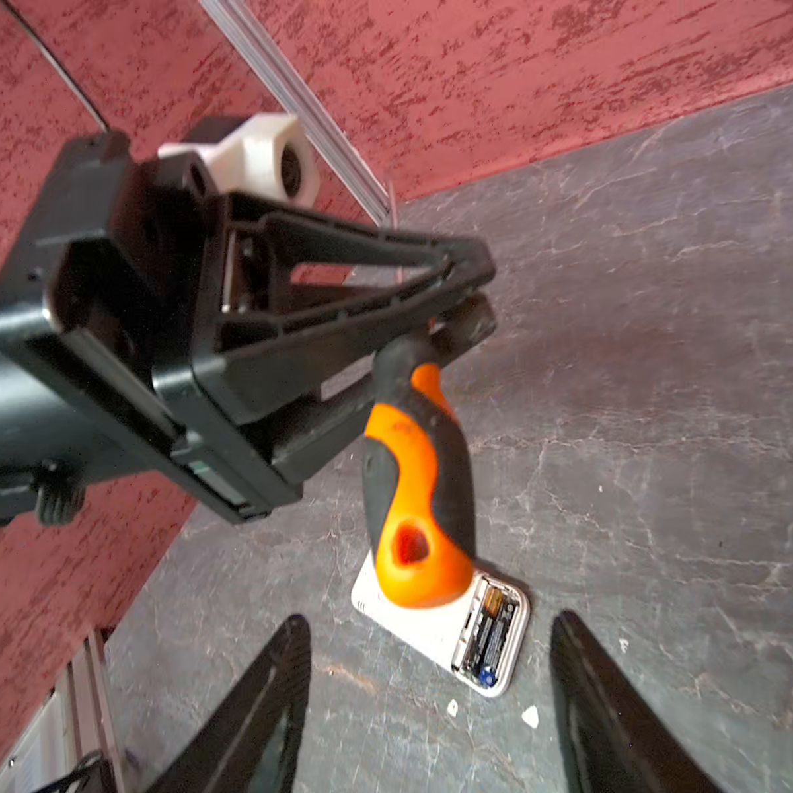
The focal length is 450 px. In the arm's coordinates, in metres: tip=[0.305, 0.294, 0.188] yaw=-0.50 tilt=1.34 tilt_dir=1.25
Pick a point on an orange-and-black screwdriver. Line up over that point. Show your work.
Orange-and-black screwdriver: pixel (418, 480)
Where the gripper would land: (418, 640)
Gap right in the image ≈ 0.015 m
Gap up in the image ≈ 0.021 m
Image right, in the arm's axes = (cos(yaw), sin(yaw)) = (cos(-0.50), sin(-0.50)) = (0.878, -0.479)
Image up, in the arm's axes = (-sin(yaw), cos(yaw)) = (0.479, 0.878)
Move = gap right × image right + gap up × image up = 0.015 × (0.878, -0.479) + 0.021 × (0.479, 0.878) = (0.023, 0.011) m
New position = tip + move = (0.305, 0.294) + (0.023, 0.011) = (0.328, 0.305) m
Length of the move = √(0.023² + 0.011²) = 0.025 m
Lined up before the move (within 0.02 m)? 0.025 ≥ 0.02, so no
